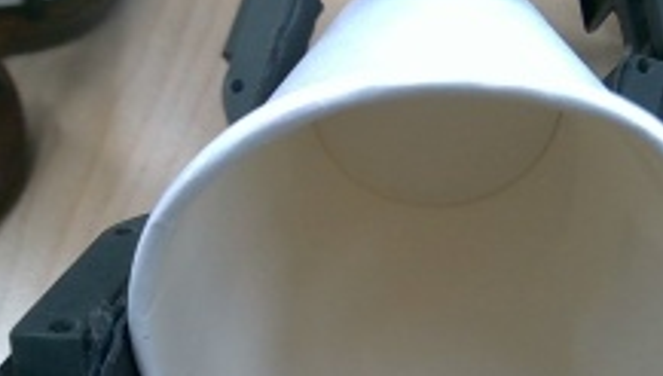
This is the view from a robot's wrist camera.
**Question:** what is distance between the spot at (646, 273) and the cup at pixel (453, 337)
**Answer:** Around 0.036 meters, point to point.

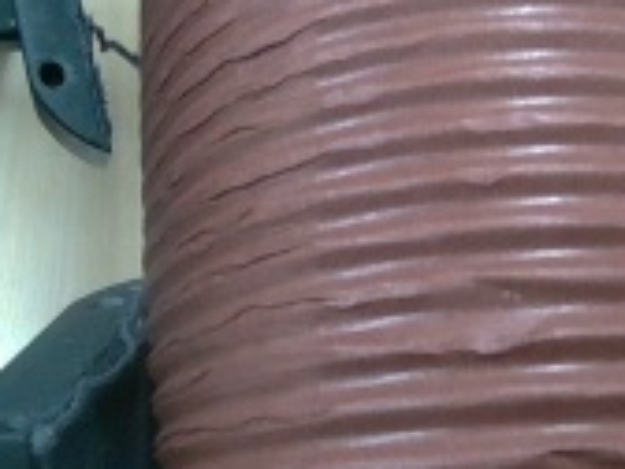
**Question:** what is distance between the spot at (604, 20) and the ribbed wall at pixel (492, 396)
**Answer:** Around 0.031 meters, point to point.

